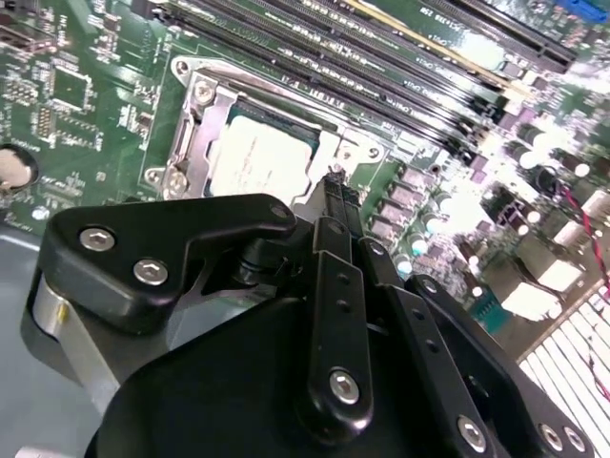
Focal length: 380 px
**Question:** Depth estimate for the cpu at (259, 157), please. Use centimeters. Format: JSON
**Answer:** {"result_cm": 18}

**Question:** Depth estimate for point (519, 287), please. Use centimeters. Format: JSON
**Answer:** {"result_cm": 18}

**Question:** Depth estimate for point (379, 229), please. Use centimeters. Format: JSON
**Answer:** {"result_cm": 19}

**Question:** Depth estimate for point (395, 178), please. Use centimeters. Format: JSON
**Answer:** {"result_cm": 19}

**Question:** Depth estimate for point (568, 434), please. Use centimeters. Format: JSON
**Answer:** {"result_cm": 8}

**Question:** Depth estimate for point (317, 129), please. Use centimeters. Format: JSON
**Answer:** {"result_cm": 17}

